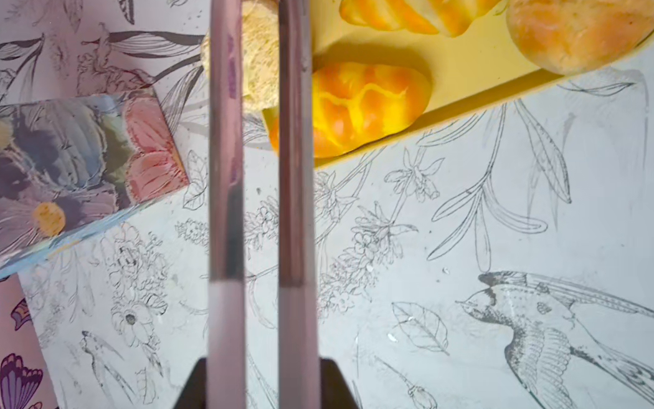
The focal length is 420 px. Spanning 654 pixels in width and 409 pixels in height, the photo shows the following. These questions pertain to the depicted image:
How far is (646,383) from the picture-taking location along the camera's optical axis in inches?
11.61

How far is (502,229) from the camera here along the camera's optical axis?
306 millimetres

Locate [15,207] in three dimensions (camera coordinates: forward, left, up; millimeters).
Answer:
(295, 239, -3)

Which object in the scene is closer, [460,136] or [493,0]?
[493,0]

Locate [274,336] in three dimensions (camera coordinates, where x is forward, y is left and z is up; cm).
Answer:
(44.1, 5.6, -12.2)

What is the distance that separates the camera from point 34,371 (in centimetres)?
80.1

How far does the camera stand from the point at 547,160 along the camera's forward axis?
0.28 m

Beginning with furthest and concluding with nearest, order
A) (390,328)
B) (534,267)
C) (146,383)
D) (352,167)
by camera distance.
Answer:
(146,383)
(390,328)
(352,167)
(534,267)

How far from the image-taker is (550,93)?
269 millimetres

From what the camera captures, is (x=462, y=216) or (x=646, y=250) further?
(x=462, y=216)

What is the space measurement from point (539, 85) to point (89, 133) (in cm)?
35.5

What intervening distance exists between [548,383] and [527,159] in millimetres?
143

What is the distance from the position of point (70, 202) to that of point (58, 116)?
0.07m

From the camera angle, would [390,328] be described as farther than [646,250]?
Yes

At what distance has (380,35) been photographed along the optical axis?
302mm

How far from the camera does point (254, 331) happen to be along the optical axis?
0.45 meters

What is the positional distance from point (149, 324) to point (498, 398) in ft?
1.35

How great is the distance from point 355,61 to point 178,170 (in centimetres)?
22.7

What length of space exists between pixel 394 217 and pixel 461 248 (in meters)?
0.05

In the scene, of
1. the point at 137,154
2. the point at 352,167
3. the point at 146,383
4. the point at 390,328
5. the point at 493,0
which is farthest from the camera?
the point at 146,383

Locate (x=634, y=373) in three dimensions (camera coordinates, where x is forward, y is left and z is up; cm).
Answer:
(29.6, -18.1, -9.1)

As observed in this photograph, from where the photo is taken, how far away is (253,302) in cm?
44.3

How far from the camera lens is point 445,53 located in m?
0.29
